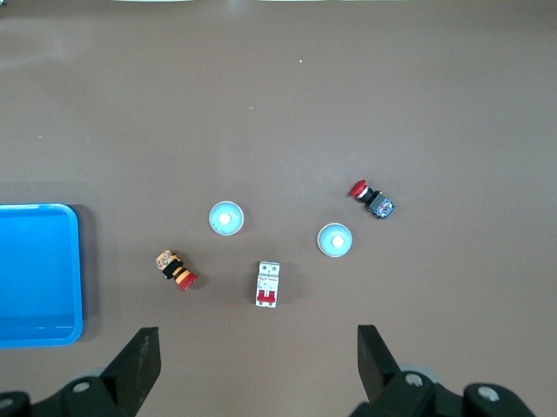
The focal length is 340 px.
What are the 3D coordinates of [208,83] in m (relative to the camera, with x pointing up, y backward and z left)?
(0.239, -0.634, 0.136)

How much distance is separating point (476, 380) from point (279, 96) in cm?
66.6

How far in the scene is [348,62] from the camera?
24.91 inches

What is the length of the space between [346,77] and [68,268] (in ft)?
2.109

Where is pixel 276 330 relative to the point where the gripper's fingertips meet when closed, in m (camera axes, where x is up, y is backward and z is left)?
(-0.172, -0.481, -0.003)

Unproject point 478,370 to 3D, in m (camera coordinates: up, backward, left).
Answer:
(-0.312, -0.646, -0.383)

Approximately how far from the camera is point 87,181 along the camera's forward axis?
638 millimetres

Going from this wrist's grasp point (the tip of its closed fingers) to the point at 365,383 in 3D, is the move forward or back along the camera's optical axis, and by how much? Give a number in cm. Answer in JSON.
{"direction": "back", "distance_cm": 3.1}

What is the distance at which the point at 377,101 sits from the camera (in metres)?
0.634

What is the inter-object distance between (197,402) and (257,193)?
1.389 ft

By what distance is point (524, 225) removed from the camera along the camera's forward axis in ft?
2.095

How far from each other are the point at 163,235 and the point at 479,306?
62.3cm

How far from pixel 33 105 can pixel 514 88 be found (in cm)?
91.5

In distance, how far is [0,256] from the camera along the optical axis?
637mm

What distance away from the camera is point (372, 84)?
634 millimetres

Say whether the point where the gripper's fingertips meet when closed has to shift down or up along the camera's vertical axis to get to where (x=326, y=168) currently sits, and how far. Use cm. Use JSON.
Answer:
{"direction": "up", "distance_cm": 13.7}

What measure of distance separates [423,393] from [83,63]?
2.478 ft

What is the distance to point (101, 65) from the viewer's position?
633mm

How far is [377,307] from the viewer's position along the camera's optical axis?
644mm

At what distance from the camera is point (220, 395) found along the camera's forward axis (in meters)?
0.648

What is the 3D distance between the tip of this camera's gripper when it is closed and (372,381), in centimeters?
6.0

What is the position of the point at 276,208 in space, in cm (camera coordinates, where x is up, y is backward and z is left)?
(0.3, -64.0, 0.8)
